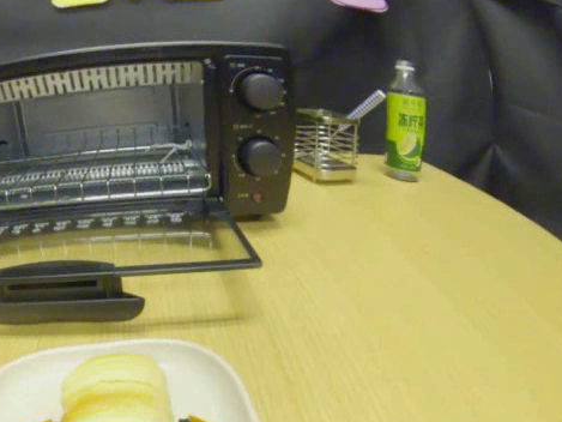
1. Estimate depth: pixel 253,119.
about 14.2 inches
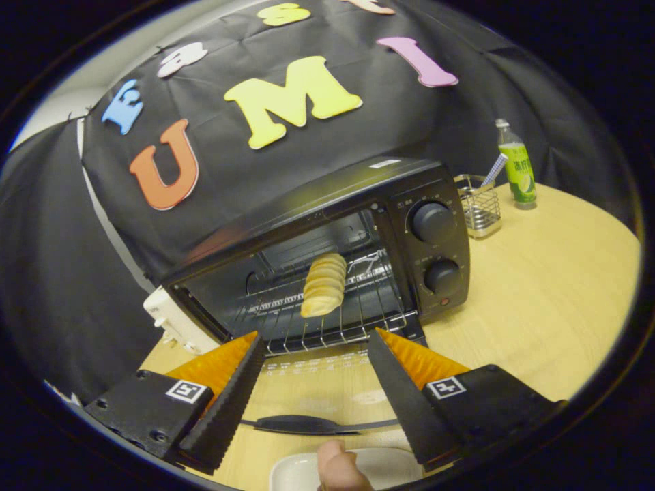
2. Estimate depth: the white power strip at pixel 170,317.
about 9.4 inches
